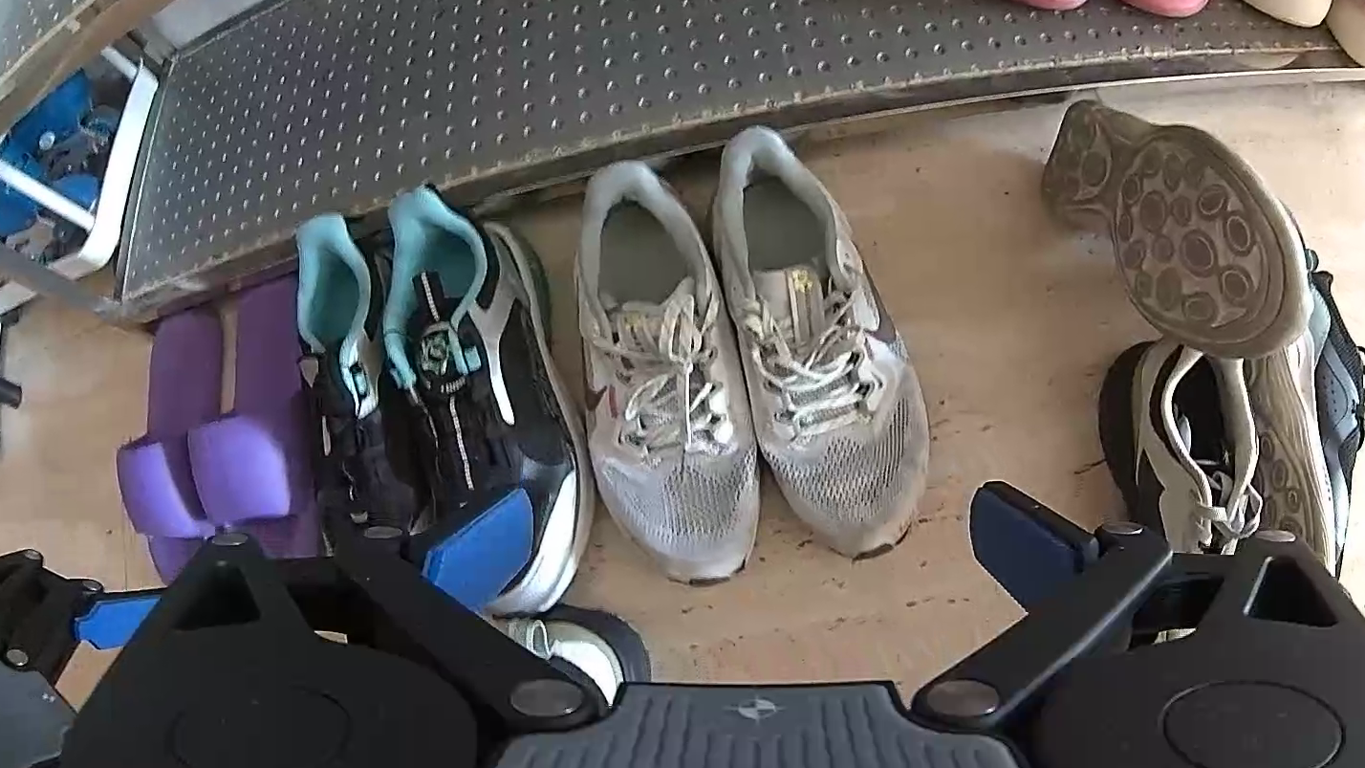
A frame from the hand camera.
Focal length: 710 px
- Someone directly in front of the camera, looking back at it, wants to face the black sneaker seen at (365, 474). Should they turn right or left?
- right
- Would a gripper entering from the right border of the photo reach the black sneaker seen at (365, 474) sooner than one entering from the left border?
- no
